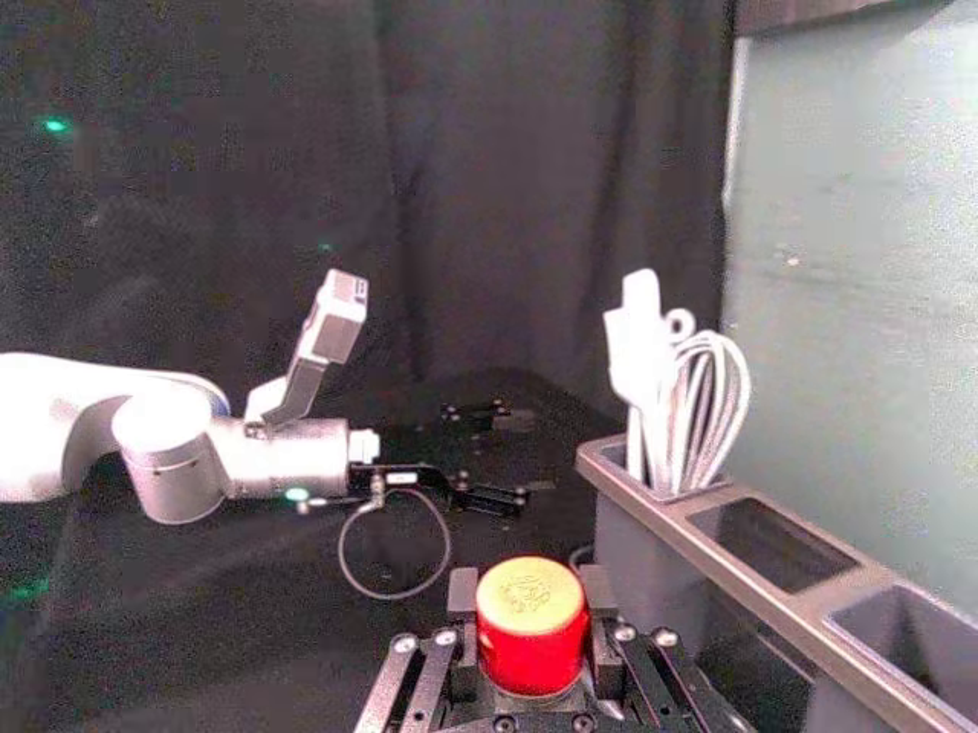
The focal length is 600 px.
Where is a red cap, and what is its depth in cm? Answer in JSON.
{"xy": [531, 607], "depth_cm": 12.2}
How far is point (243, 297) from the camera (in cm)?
76.9
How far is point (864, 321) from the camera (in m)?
0.763
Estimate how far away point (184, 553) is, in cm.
51.8
